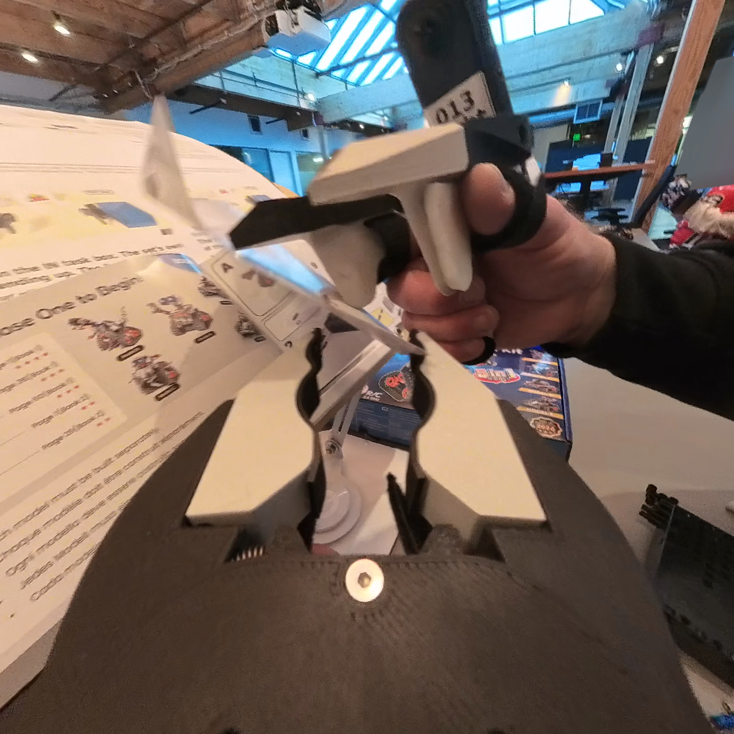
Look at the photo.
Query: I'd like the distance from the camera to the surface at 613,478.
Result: As far as I can tell, the surface at 613,478 is 0.343 meters from the camera.
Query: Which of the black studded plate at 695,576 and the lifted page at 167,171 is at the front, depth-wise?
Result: Measured from the camera, the closer of the black studded plate at 695,576 and the lifted page at 167,171 is the lifted page.
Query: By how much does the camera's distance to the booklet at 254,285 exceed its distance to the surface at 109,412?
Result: Relative to the camera, the booklet at 254,285 is deeper than the surface at 109,412 by 0.099 meters.
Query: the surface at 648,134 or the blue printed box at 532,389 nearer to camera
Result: In the comparison between the surface at 648,134 and the blue printed box at 532,389, the closer to the camera is the blue printed box at 532,389.
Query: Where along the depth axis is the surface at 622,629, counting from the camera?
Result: The range from the camera to the surface at 622,629 is 0.047 meters.
